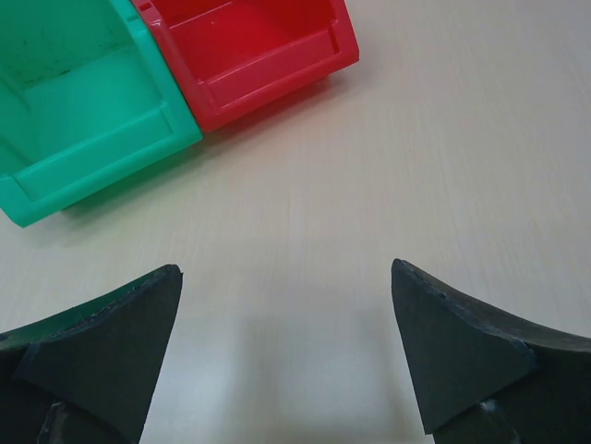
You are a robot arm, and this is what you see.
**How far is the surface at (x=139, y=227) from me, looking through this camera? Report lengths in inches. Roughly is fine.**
9 inches.

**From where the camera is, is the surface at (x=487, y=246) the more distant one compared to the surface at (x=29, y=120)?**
No.

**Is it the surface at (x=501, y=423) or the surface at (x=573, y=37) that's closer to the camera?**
The surface at (x=501, y=423).

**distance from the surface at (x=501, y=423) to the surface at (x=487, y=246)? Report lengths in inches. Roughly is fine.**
6 inches.

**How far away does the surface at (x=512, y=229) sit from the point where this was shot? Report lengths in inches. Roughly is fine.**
8 inches.

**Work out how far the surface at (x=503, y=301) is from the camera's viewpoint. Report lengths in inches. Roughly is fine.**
7 inches.

